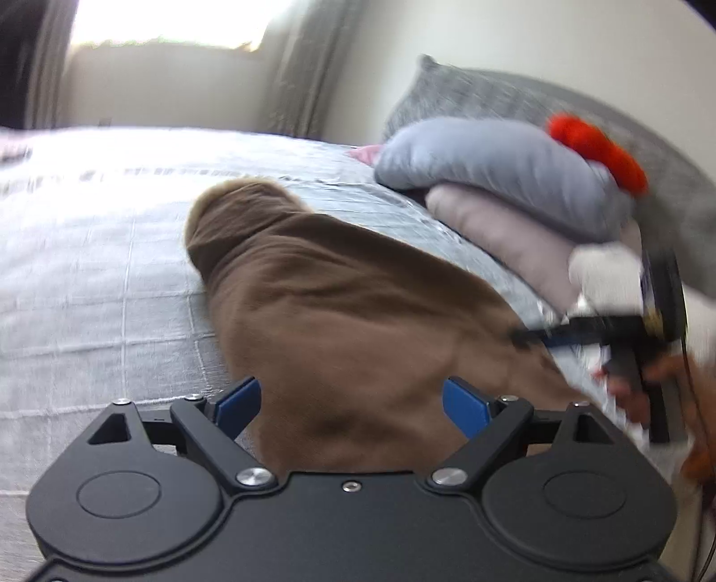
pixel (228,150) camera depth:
899mm
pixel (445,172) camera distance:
812mm
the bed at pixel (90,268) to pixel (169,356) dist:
173mm
